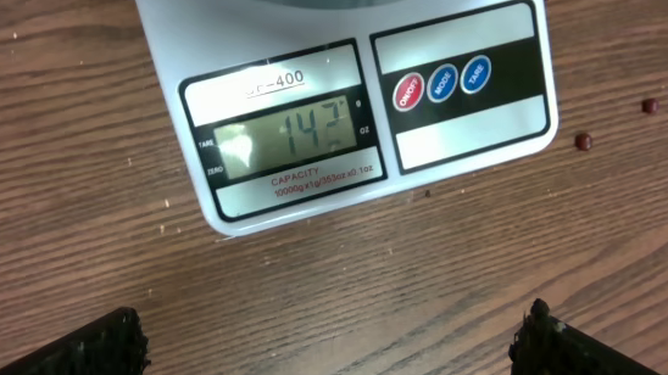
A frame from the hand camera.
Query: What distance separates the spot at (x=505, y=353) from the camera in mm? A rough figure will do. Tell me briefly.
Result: Close to 183 mm.
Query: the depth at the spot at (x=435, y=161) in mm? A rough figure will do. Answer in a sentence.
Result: The camera is 161 mm from the spot at (x=435, y=161).
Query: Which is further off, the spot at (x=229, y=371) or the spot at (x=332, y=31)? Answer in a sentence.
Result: The spot at (x=229, y=371) is further away.
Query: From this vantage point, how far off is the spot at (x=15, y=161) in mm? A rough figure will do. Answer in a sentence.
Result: That's 159 mm.
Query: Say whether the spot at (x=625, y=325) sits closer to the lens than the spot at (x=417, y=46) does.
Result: no
